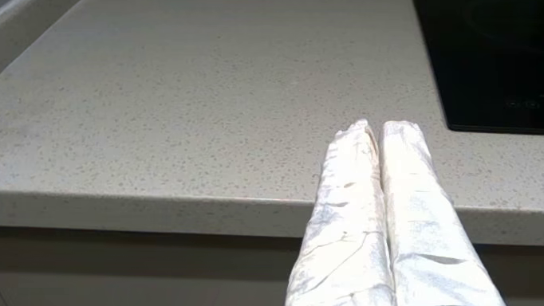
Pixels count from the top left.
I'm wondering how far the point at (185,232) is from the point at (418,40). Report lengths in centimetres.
Straight-line distance, the point at (418,40) to the point at (185,232): 37.6 centimetres.
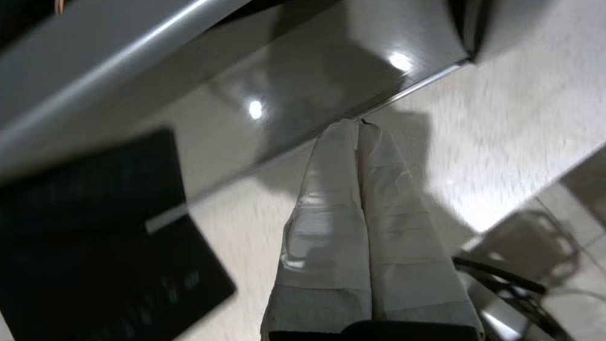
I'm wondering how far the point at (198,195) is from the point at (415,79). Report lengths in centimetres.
Straight-line distance, the point at (415,79) to the point at (198,195): 25.1 centimetres.
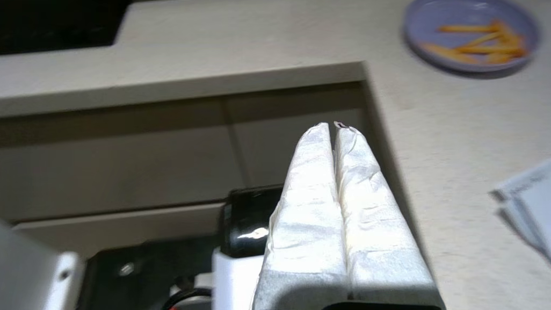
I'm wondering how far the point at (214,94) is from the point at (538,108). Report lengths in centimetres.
Straight-line distance, the point at (538,108) to the point at (214,94): 44.9 centimetres.
